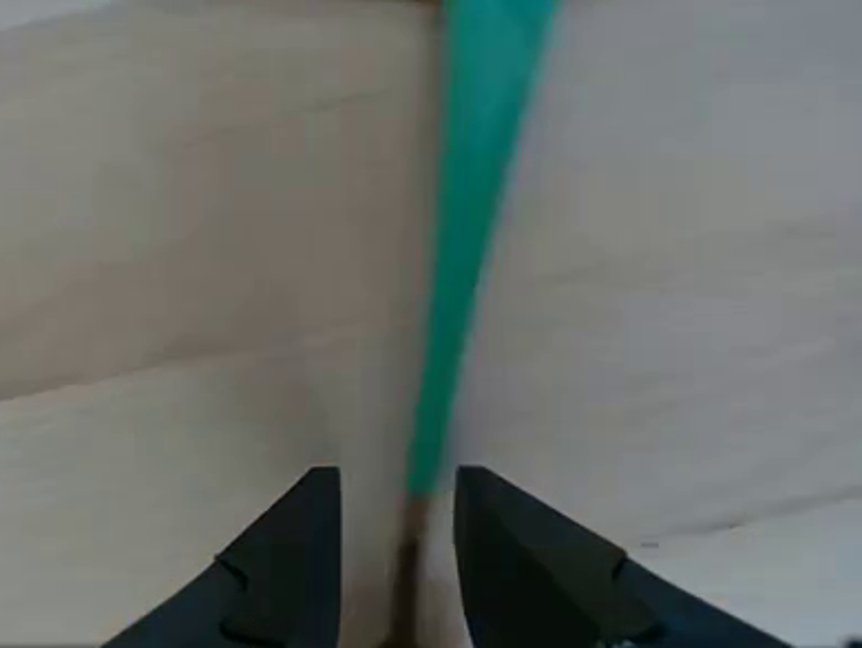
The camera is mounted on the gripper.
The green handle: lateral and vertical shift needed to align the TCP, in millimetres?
Right by 9 millimeters, then up by 51 millimeters.
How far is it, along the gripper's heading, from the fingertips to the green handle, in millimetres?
11 millimeters.
